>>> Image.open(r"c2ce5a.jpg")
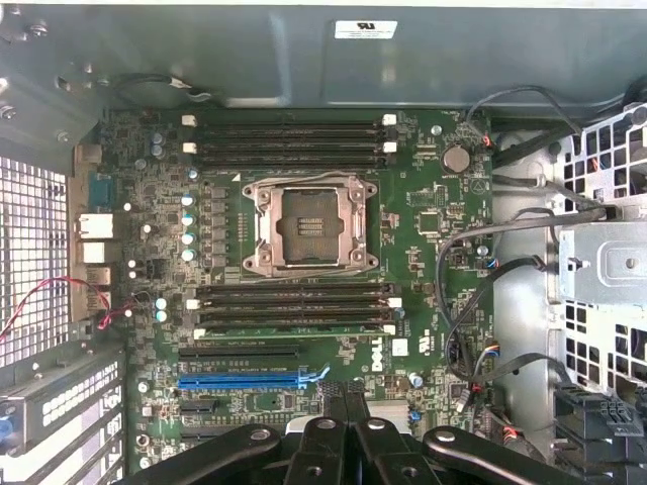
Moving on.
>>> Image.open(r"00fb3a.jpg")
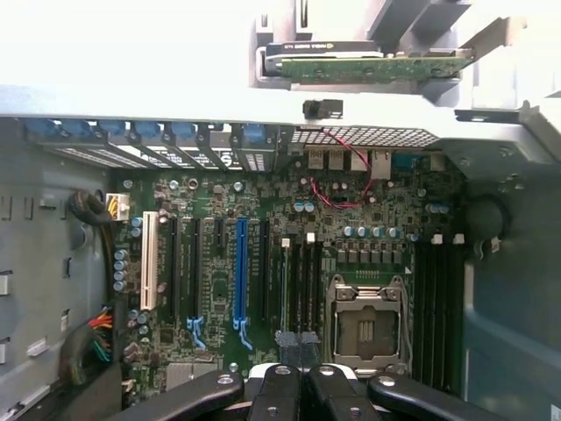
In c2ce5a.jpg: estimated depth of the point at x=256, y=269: 12.1 in.
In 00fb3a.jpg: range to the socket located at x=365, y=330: 12.6 in.
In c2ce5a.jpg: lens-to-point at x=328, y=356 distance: 12.3 in.
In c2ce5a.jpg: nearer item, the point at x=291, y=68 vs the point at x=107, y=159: The point at x=291, y=68.
